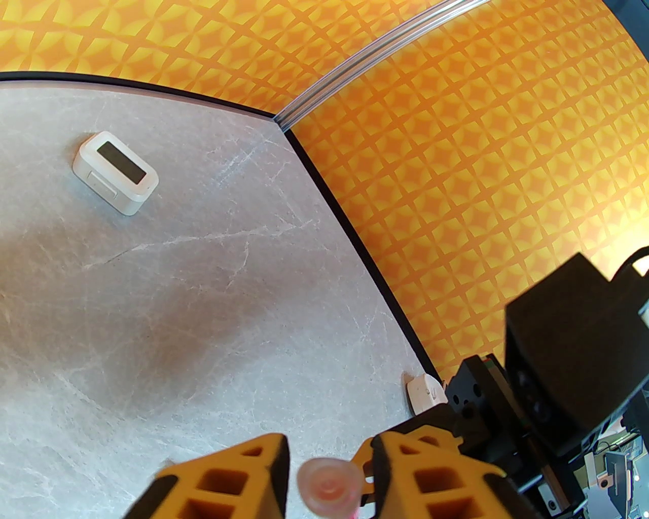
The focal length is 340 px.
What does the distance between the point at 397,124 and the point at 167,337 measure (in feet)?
2.032

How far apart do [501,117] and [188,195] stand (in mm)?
611

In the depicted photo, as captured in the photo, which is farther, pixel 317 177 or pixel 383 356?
pixel 317 177

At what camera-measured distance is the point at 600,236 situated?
0.539 m

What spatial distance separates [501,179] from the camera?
2.001 ft

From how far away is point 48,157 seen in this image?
21.5 cm

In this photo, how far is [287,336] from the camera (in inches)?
15.32

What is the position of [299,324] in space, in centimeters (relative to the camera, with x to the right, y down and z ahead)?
(-2.9, 6.2, 41.7)

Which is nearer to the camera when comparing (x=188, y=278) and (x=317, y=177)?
(x=188, y=278)

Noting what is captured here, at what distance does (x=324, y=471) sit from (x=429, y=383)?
0.548 metres

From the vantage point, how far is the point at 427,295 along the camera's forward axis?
2.397 ft

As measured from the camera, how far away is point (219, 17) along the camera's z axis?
351 millimetres

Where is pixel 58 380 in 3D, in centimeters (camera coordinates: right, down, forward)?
(-17.8, 7.2, 16.4)

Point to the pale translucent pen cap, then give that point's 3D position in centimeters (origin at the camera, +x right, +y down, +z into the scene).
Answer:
[326,486], at (0.1, 5.1, 6.9)

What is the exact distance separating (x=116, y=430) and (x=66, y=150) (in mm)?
255

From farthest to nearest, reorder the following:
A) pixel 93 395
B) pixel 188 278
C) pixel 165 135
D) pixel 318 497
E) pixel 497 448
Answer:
1. pixel 165 135
2. pixel 188 278
3. pixel 93 395
4. pixel 497 448
5. pixel 318 497

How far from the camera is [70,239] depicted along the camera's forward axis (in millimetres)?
215

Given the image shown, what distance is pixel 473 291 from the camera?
68.8cm
